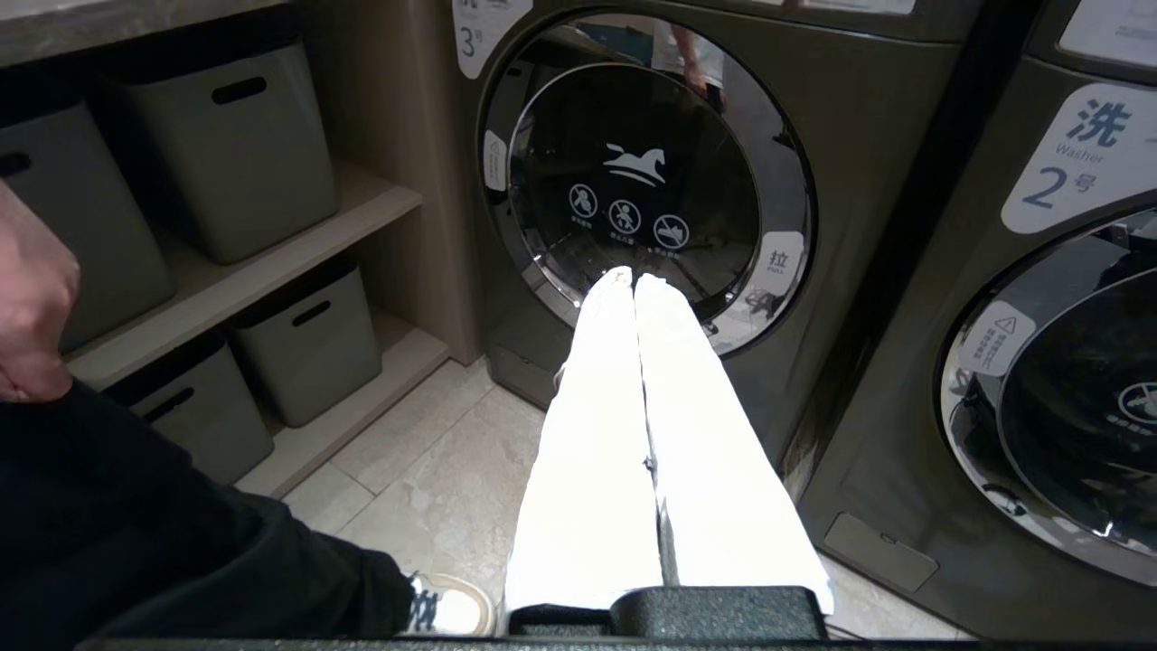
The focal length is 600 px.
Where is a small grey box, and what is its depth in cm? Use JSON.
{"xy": [303, 333], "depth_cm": 108.0}
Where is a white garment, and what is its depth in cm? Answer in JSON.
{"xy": [664, 48], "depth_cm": 69.9}
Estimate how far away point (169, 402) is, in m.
0.909
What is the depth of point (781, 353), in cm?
87.7
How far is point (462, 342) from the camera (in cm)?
136.1
